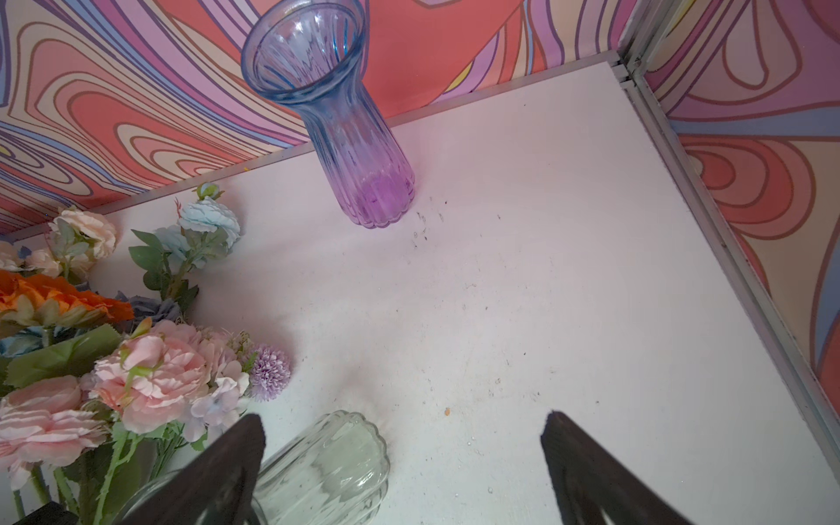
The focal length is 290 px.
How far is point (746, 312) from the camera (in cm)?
29.5
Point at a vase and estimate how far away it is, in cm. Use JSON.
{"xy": [307, 39], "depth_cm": 24.1}
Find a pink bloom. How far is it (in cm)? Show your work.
Position in the image: (164, 365)
Edge pixels: (128, 341), (174, 419)
Size in the image = sqrt((174 - 128)^2 + (419 - 341)^2) = 91 px
Actual size ≈ 7.6 cm
Distance from the camera = focal length * actual size / size in the image = 290 * 7.6 / 91 = 24.2 cm
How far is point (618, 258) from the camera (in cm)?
33.4
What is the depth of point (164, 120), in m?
0.435
